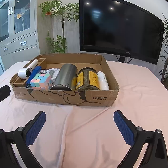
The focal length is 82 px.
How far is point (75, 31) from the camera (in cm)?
96.5
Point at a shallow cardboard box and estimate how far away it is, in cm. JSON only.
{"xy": [65, 98], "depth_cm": 29.4}
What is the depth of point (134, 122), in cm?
25.6
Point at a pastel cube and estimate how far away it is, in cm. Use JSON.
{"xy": [40, 80], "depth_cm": 29.1}
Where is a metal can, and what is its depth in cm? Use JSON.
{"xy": [65, 77], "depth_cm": 32.8}
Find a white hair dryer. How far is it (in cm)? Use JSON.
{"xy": [25, 73], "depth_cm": 32.5}
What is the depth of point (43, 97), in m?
0.29
